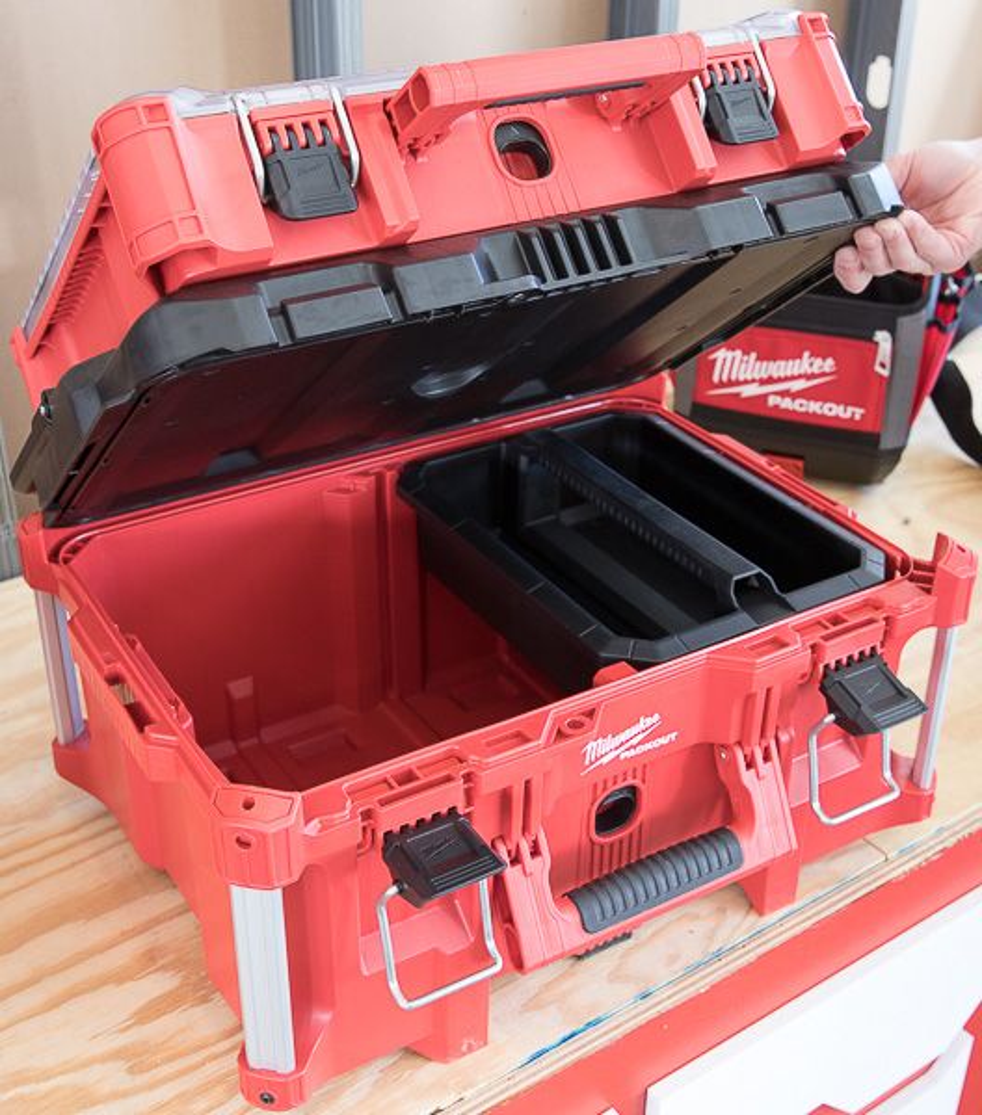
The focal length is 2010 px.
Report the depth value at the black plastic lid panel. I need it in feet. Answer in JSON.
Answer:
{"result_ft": 4.3}
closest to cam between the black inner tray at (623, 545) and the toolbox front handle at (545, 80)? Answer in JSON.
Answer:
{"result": "toolbox front handle"}
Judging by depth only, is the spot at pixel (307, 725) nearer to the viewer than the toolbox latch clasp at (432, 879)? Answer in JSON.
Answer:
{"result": false}
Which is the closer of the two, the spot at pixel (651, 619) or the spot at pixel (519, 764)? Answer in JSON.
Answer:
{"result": "spot at pixel (519, 764)"}
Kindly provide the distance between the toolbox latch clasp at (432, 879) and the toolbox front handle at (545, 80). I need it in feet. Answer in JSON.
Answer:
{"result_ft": 1.5}
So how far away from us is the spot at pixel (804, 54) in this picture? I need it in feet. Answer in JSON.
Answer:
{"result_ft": 4.4}
